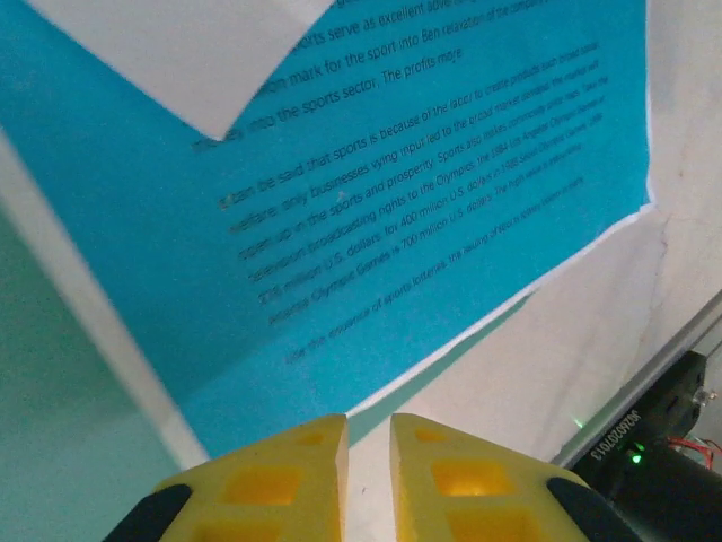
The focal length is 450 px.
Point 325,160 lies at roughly 112 millimetres from the camera.
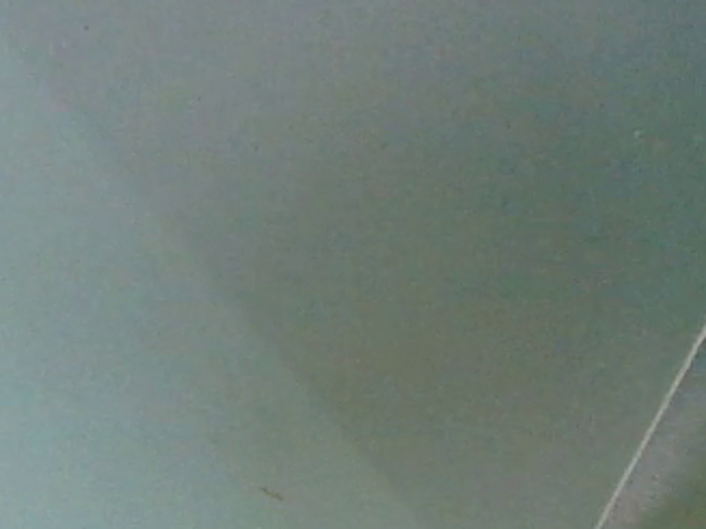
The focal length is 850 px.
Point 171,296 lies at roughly 93 millimetres from the camera.
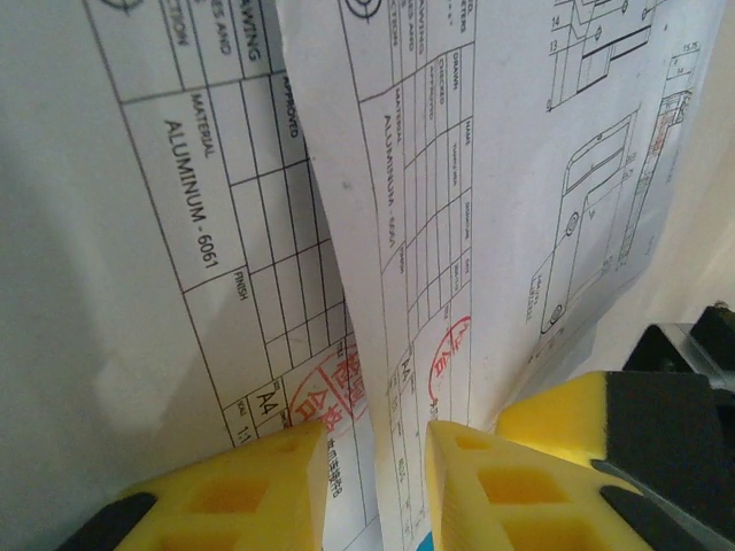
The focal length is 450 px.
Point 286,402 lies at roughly 83 millimetres from the camera.
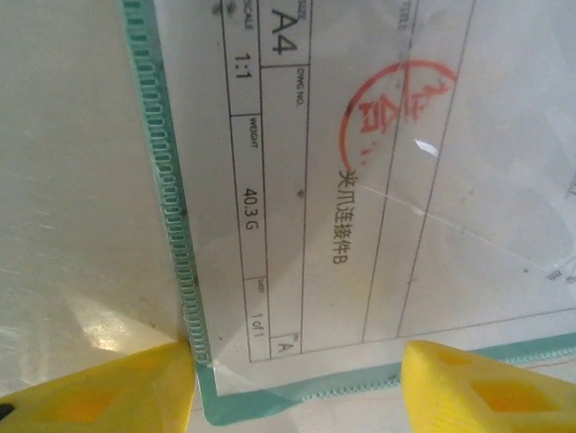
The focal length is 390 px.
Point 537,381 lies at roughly 68 millimetres from the camera.
